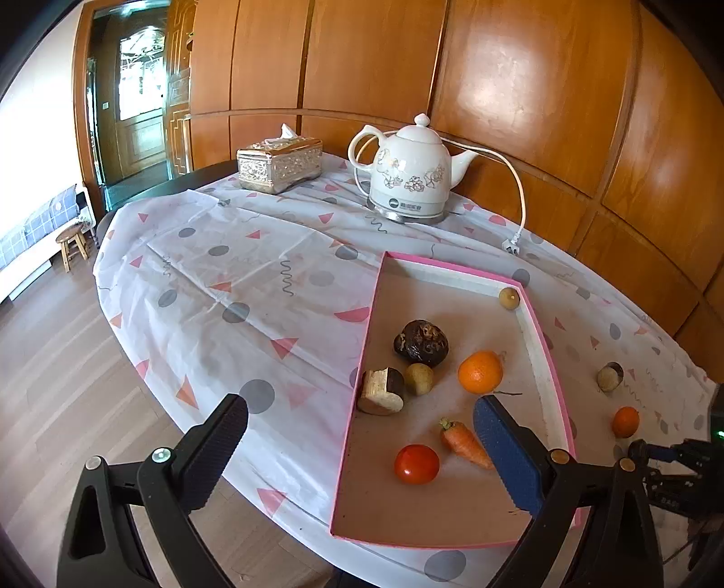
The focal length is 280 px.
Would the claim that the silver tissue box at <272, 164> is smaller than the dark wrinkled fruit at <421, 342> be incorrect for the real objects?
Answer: yes
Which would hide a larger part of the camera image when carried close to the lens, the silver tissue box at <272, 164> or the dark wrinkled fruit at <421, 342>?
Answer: the silver tissue box
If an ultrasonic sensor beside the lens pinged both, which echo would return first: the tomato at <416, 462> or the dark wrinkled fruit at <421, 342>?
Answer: the tomato
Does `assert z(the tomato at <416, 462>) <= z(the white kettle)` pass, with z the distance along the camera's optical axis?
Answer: yes
